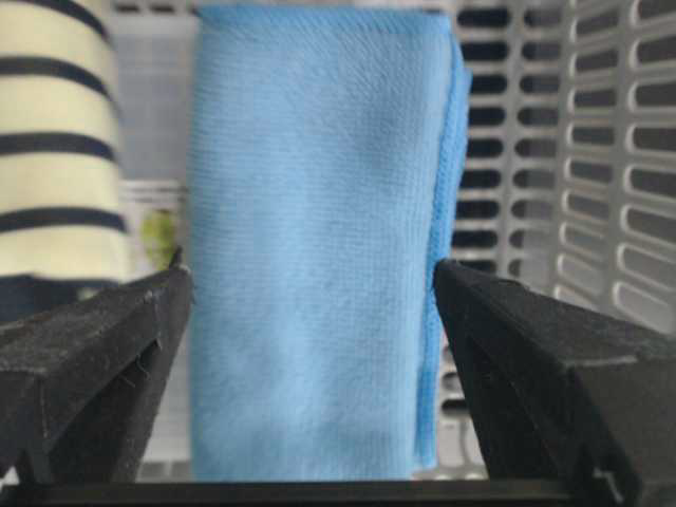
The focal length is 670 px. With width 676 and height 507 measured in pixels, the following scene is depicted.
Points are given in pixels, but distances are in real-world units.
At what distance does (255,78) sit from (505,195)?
0.198 meters

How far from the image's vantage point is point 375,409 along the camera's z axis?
0.622 feet

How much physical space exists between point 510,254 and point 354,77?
0.194m

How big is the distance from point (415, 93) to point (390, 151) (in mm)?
16

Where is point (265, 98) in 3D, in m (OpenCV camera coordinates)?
(-0.016, -0.039, 0.174)

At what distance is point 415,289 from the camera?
7.29 inches

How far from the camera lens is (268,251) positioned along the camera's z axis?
0.180 meters

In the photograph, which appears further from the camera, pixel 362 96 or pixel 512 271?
pixel 512 271

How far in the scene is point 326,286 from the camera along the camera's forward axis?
184 millimetres

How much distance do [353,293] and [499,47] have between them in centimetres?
19.7

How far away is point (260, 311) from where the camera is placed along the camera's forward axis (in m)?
0.182

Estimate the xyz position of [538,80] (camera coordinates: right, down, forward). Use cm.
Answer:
(10.4, -8.2, 32.8)

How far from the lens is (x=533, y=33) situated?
12.80 inches

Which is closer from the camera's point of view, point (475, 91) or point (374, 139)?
point (374, 139)

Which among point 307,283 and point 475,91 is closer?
point 307,283

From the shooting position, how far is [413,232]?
0.598 feet

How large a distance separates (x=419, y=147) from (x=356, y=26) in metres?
0.035

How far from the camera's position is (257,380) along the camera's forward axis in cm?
18.6

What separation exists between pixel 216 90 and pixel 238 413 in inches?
3.45

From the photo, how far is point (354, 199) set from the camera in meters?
0.181

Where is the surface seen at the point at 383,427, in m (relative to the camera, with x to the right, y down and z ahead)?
(0.016, 0.050, 0.190)
